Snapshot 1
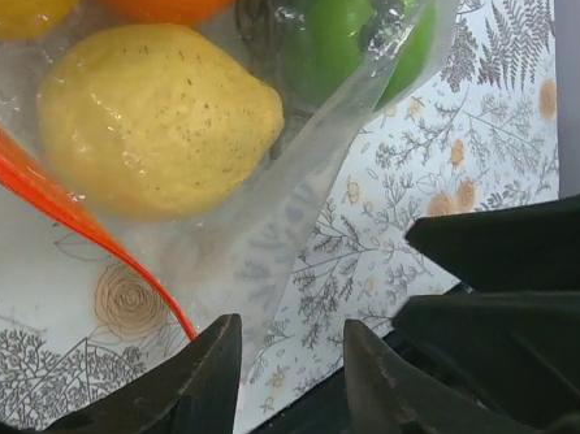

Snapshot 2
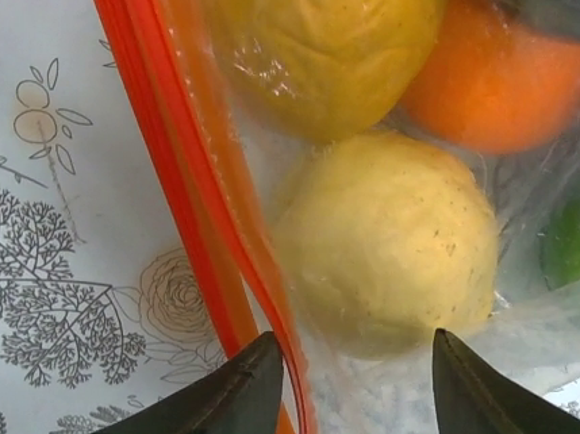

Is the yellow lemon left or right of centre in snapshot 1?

Left.

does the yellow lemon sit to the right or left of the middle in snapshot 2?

Right.

